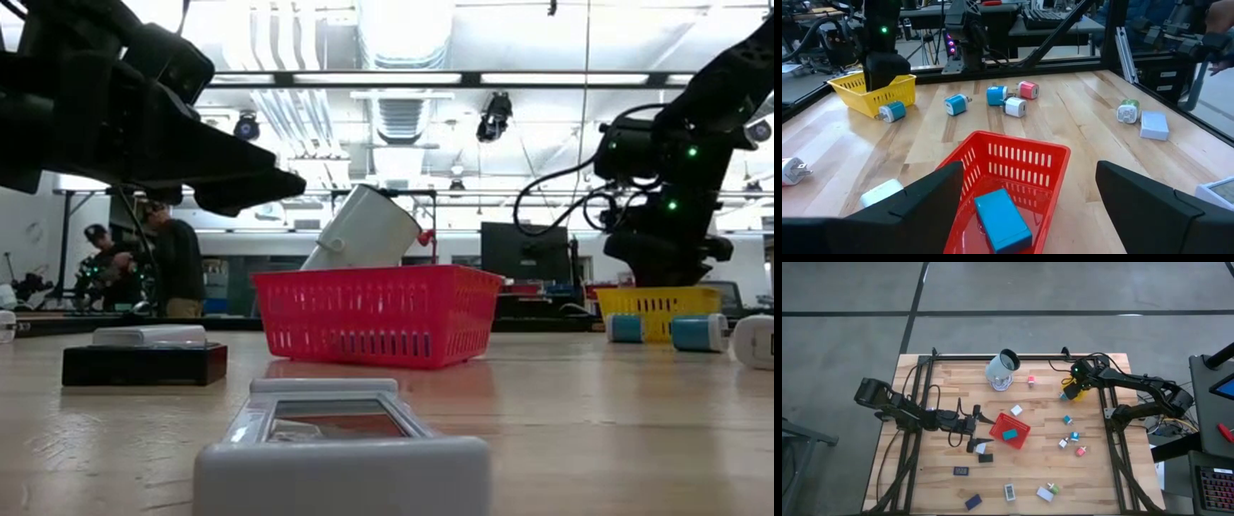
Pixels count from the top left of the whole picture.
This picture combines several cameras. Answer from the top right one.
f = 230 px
Aligning the claw with the teal block at (1002, 219) in the end effector's frame takes 1.7 centimeters left and 9.3 centimeters down.
The along-axis distance from the fingertips to the teal block at (1002, 219) works out to 7.1 centimeters.
